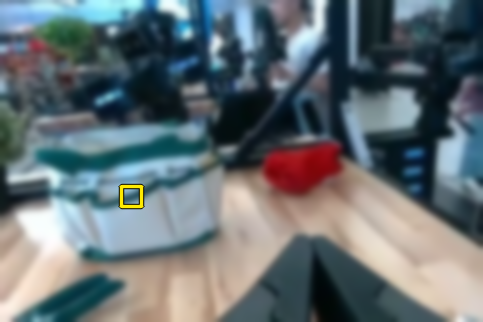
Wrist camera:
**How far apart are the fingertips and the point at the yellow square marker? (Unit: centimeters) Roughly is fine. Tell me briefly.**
My estimate: 36 cm.

